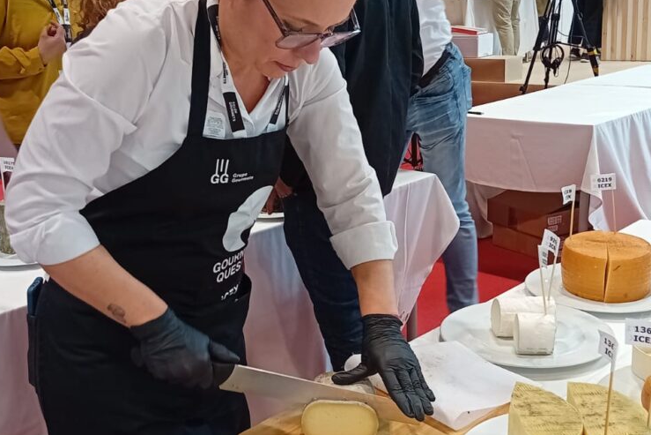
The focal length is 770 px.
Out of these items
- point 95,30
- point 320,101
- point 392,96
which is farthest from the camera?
point 392,96

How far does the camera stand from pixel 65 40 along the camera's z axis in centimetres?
277

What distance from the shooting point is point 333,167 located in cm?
132

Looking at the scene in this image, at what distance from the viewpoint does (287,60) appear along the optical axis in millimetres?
1063

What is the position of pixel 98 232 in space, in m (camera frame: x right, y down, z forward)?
(-0.34, 0.02, 1.15)

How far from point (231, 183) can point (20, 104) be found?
2.01m

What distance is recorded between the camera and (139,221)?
1.15 meters

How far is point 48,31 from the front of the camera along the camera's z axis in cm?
269

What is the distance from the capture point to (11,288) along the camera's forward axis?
1.68 metres

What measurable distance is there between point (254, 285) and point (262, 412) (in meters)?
0.33

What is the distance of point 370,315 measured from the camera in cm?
127

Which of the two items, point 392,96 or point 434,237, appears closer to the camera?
point 392,96

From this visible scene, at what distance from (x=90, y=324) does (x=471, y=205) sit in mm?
3097

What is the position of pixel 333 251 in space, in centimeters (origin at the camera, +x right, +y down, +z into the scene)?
(2, 9, 193)

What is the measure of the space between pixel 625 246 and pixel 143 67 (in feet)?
3.38

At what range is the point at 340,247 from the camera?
1351 mm

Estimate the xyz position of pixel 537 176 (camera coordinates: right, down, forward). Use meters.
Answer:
(0.92, -0.18, 3.36)

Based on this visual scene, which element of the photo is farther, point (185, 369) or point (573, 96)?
point (573, 96)

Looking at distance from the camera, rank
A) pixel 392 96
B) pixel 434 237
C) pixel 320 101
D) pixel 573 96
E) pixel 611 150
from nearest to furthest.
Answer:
1. pixel 320 101
2. pixel 392 96
3. pixel 434 237
4. pixel 611 150
5. pixel 573 96

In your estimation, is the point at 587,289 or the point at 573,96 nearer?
the point at 587,289

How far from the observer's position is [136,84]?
103 centimetres

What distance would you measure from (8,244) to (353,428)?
1120 millimetres

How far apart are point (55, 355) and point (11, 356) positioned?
1.39 feet
